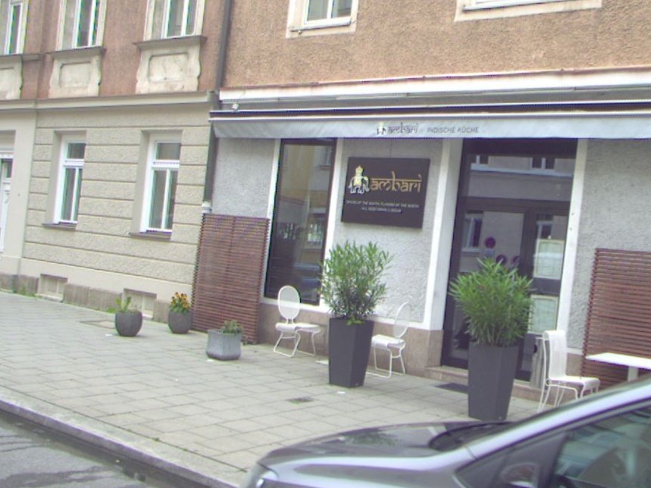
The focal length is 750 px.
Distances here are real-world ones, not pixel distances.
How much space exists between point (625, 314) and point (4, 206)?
13893mm

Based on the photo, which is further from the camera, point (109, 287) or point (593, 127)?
point (109, 287)

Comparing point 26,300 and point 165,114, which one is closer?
point 165,114

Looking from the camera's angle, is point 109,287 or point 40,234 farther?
point 40,234

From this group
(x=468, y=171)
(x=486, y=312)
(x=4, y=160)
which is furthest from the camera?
(x=4, y=160)

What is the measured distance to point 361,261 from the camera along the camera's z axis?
8660 mm

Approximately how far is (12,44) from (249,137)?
8.18m

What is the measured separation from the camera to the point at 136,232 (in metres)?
13.9

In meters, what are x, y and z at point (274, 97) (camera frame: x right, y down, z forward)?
(-0.75, -2.16, 11.75)

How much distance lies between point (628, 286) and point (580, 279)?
2.31 ft

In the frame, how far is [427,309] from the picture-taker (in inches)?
389

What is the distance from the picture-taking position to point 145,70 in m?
14.0

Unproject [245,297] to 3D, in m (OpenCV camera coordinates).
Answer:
(-1.20, 0.80, 11.56)

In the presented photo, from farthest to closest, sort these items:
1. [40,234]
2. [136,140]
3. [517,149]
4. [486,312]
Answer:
[40,234] > [136,140] > [517,149] > [486,312]

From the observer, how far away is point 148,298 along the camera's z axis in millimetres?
13525

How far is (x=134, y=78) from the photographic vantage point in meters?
14.2

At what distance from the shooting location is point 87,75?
15156mm

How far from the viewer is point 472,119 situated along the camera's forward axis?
9.35m

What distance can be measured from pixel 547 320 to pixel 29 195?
11.3 m

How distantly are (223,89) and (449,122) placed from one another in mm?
4408

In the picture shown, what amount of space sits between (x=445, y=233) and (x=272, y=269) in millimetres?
3034

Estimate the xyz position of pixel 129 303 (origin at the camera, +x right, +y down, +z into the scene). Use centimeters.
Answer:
(-280, 84, 1118)

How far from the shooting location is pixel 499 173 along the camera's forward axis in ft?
40.6
